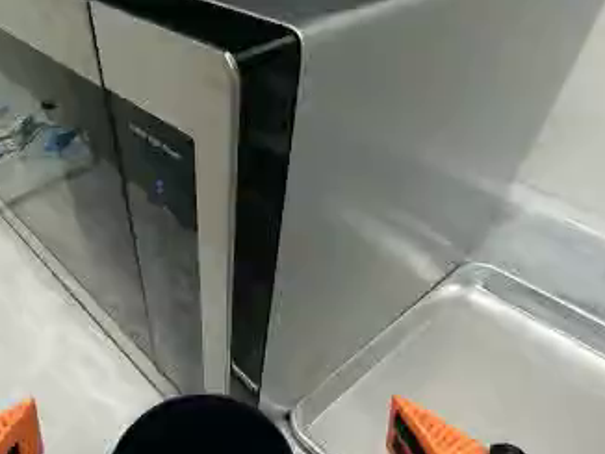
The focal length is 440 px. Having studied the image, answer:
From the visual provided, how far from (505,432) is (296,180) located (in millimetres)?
345

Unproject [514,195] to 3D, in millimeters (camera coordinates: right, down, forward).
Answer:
(223, -28, 547)

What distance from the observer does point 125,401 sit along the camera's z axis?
14.60 inches

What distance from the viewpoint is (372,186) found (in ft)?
0.825

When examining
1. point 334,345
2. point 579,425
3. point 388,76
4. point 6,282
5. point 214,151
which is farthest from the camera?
point 6,282

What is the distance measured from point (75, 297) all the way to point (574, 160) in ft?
1.755

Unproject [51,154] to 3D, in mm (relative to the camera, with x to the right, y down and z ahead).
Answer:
(-169, -51, 288)

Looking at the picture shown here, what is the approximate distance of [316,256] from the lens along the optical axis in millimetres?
242

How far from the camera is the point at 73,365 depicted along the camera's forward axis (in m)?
0.390

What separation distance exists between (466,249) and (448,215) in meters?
0.149

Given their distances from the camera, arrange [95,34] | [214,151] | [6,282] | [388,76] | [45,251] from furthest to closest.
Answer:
1. [45,251]
2. [6,282]
3. [388,76]
4. [95,34]
5. [214,151]

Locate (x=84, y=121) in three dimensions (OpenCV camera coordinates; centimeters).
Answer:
(-11.4, -5.6, 23.0)

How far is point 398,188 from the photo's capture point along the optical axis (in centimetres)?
28.1

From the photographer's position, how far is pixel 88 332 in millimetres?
424

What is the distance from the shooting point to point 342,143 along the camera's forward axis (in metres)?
0.207

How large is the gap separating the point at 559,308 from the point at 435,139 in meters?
0.325

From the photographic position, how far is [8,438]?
126 millimetres

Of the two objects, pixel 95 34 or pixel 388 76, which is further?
pixel 388 76

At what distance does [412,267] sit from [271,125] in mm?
267

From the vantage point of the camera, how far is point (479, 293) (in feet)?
1.776

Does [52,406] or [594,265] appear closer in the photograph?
[52,406]

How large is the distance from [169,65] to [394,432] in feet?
0.531

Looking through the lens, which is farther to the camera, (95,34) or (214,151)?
(95,34)
